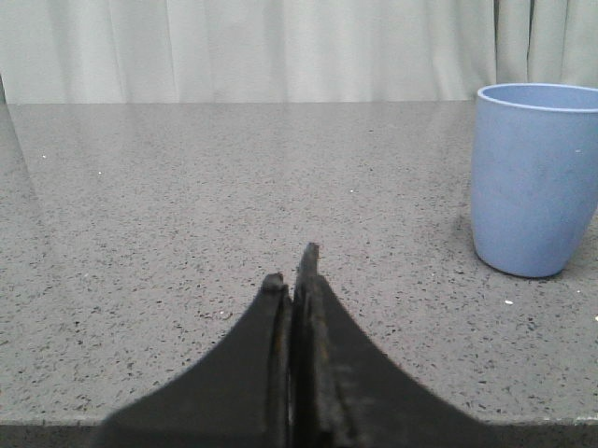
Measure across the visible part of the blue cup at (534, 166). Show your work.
Real size ≈ 12.2 cm
Opposite edges: (534, 83), (534, 276)
Size in the image = 276 - 83 = 193 px
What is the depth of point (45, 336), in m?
0.24
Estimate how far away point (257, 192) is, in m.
0.41
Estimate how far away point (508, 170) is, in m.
0.25
